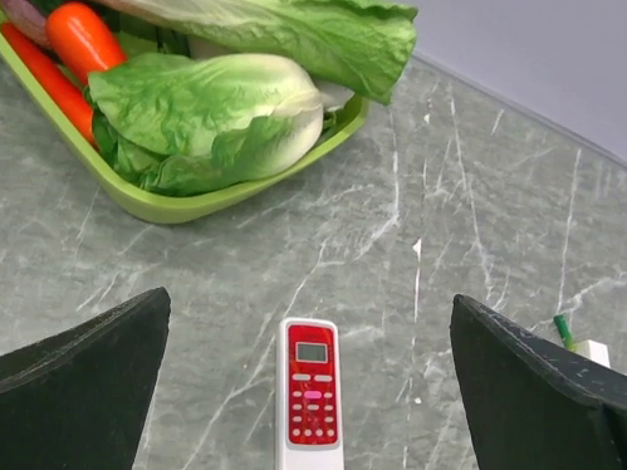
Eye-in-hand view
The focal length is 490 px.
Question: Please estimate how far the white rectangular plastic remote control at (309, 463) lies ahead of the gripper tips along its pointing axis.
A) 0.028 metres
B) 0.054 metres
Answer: A)

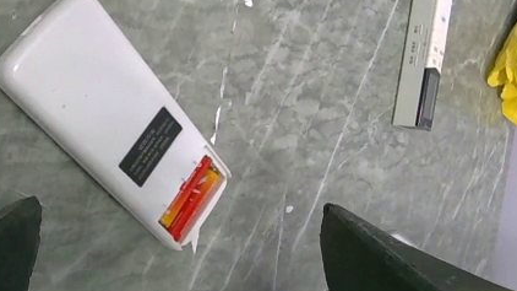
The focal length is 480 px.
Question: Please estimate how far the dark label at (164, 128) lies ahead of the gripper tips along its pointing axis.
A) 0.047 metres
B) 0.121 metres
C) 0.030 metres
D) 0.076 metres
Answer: D)

